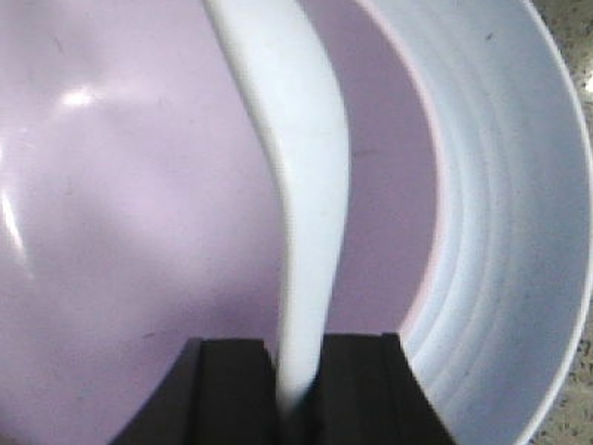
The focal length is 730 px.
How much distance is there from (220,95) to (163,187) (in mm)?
32

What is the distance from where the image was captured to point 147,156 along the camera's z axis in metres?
0.212

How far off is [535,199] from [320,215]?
139mm

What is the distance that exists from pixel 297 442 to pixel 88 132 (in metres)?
0.139

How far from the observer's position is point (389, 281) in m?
0.171

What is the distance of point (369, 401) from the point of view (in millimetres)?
98

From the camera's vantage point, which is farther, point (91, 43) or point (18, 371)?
point (91, 43)

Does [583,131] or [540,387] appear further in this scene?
[583,131]

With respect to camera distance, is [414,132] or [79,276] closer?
[414,132]

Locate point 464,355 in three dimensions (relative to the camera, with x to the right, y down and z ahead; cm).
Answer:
(5.0, 3.9, 21.9)

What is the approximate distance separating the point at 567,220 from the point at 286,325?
0.143 meters

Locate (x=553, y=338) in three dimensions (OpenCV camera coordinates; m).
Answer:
(0.072, 0.033, 0.207)

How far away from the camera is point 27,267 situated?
19.5 centimetres

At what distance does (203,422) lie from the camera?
0.093 metres

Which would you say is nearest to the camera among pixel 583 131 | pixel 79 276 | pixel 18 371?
pixel 18 371

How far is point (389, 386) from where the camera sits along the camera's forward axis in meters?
0.101

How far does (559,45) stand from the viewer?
0.269 m

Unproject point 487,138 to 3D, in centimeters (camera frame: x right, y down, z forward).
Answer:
(6.1, -2.7, 23.6)

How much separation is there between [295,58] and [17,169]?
0.122 m

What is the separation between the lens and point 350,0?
178 mm

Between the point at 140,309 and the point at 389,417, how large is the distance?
11.9cm

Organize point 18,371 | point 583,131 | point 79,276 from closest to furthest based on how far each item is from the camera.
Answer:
point 18,371
point 79,276
point 583,131

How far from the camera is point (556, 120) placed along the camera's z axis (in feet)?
0.742
